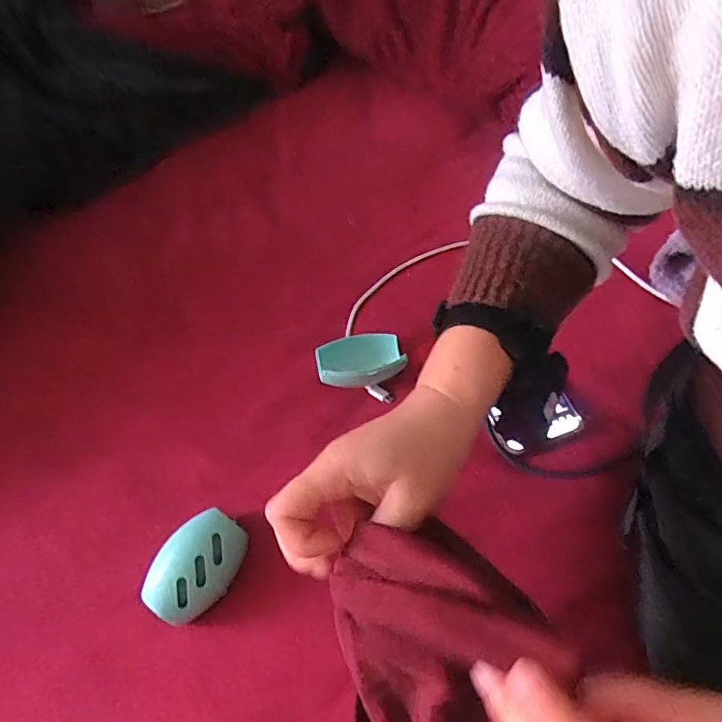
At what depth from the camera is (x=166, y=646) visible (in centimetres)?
41.5

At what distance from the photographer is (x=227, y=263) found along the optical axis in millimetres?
666

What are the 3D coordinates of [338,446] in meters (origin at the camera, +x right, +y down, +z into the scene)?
(-0.013, 0.048, 0.292)

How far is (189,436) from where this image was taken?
1.698 ft

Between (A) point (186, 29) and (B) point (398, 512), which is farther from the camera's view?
(A) point (186, 29)

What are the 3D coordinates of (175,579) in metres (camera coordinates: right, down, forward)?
(-0.145, 0.172, 0.404)

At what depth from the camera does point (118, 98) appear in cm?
73.5

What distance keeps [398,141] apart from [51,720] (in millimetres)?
775

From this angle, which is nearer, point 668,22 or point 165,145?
point 668,22

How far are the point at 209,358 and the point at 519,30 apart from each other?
60.0 cm

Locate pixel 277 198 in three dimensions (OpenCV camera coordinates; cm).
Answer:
(-12.4, -24.4, 77.0)

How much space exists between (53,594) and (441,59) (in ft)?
2.56

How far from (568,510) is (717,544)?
130 mm

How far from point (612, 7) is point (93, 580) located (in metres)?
0.53

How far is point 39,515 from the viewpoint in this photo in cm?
48.3

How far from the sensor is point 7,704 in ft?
1.32

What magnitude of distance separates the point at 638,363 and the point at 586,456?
13.8cm

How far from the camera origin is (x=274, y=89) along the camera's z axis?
2.779 ft

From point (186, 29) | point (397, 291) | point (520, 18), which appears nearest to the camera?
point (397, 291)

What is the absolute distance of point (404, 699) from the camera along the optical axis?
0.953 feet

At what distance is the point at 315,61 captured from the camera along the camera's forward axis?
866 millimetres

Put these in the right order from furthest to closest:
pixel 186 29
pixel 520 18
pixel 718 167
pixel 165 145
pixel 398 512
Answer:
pixel 186 29
pixel 165 145
pixel 520 18
pixel 398 512
pixel 718 167

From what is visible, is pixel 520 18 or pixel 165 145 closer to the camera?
pixel 520 18
